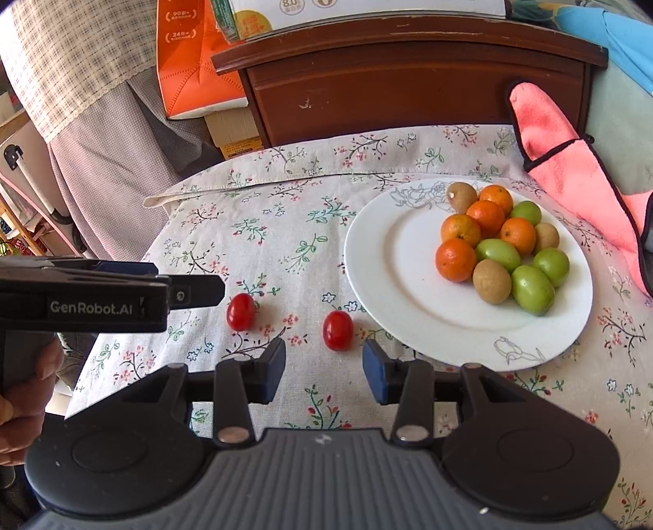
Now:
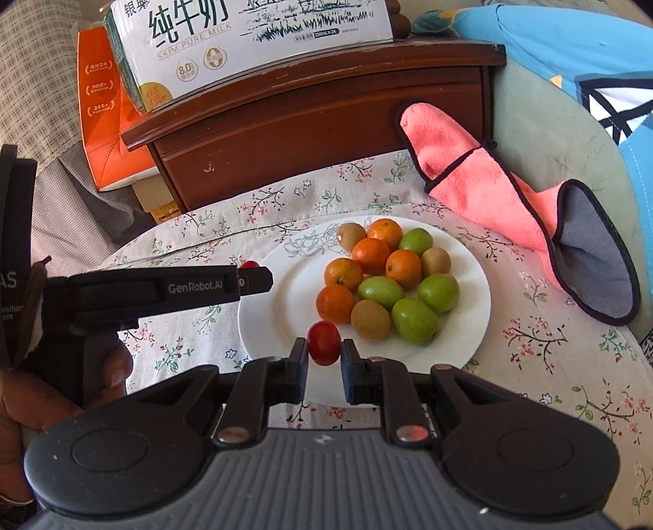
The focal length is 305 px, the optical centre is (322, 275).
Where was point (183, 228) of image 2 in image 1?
[268, 162]
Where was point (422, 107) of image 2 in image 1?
[531, 87]
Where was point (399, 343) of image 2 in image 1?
[515, 310]
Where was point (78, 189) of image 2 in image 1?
[145, 114]
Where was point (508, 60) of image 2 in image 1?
[610, 64]
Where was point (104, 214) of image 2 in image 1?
[170, 144]
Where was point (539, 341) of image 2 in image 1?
[626, 333]
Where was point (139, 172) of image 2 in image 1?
[218, 103]
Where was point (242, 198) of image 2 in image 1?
[340, 140]
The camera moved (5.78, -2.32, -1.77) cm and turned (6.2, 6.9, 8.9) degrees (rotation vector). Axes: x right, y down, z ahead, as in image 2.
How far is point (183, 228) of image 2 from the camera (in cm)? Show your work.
In image 1: (268, 162)
Lens distortion: too large to triangulate
Estimated depth ≈ 37.3 cm
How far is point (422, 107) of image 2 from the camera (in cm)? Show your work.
In image 1: (531, 87)
Lens distortion: too large to triangulate
Estimated depth ≈ 30.0 cm
